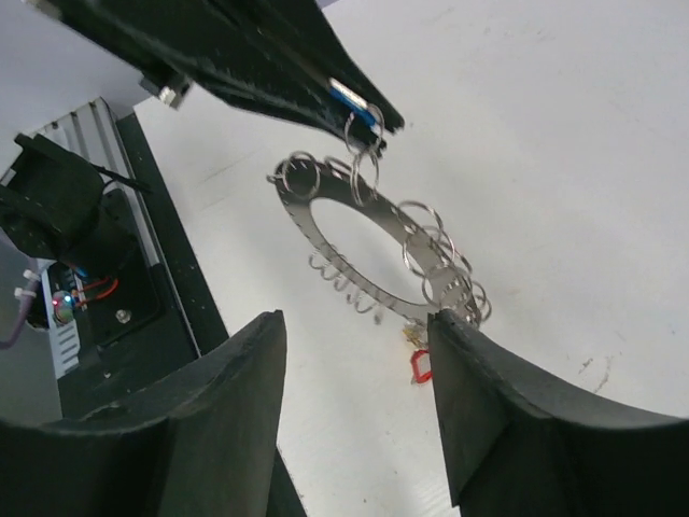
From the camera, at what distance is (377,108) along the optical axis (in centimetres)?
18.5

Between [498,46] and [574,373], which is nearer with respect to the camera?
[574,373]

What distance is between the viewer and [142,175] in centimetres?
59.0

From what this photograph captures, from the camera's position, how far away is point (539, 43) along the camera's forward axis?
21.22 inches

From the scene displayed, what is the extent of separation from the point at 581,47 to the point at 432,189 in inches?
10.11

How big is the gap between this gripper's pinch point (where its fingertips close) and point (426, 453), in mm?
232

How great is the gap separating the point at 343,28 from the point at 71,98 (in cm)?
40.5

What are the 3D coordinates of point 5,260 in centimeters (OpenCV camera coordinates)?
(-39.7, 0.2, 55.5)

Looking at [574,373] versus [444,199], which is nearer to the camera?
[574,373]

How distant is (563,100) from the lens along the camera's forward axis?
0.485 m

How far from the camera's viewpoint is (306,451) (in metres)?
0.357

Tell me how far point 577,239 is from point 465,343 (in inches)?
13.42

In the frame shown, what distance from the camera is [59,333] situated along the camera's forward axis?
1.558 feet

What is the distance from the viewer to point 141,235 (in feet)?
1.709

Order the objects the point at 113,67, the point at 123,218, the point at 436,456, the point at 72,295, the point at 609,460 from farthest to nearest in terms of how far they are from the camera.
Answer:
the point at 113,67 > the point at 123,218 > the point at 72,295 > the point at 436,456 > the point at 609,460

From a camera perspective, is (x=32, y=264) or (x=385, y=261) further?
(x=32, y=264)

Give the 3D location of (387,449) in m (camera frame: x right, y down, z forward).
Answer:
(0.032, 0.143, 0.344)

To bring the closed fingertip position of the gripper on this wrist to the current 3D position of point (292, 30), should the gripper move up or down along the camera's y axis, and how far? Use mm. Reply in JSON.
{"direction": "up", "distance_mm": 96}

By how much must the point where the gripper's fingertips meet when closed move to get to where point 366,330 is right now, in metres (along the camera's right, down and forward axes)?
(0.015, 0.043, 0.250)

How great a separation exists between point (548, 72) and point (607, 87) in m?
0.065

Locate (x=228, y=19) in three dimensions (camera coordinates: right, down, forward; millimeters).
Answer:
(-36, -74, 145)

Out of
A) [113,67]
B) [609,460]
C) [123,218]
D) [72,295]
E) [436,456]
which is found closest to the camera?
[609,460]

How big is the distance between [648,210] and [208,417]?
436 mm

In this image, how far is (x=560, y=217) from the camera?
0.412m

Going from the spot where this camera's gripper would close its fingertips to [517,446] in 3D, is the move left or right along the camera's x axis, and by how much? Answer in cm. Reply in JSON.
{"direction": "right", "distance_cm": 2.1}

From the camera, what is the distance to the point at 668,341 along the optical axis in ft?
1.105

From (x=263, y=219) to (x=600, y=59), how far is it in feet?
1.343
